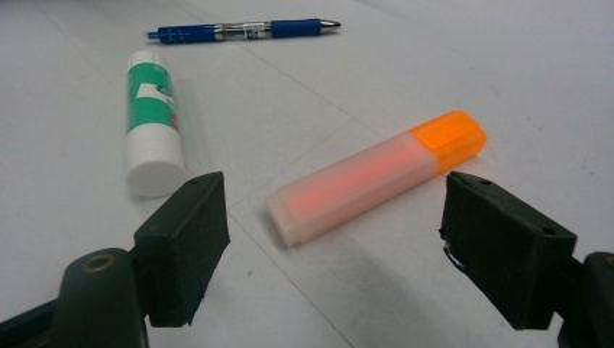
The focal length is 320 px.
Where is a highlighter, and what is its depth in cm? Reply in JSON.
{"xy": [312, 205], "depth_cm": 13.6}
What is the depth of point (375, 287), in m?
0.128
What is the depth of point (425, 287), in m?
0.128
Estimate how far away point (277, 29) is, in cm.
24.0
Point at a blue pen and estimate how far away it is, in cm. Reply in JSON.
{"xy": [252, 31], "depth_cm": 24.0}
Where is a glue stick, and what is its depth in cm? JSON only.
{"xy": [154, 155], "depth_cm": 13.9}
